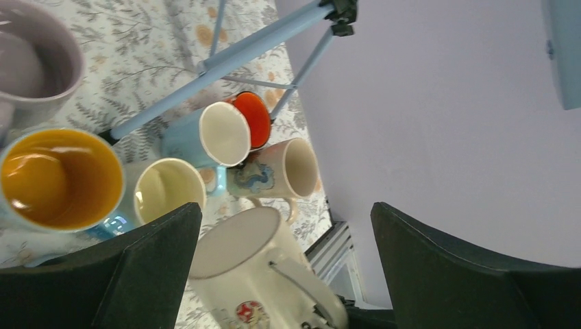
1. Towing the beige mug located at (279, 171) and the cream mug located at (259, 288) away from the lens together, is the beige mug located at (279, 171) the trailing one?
no
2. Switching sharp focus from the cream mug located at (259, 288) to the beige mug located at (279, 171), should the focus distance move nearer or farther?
farther
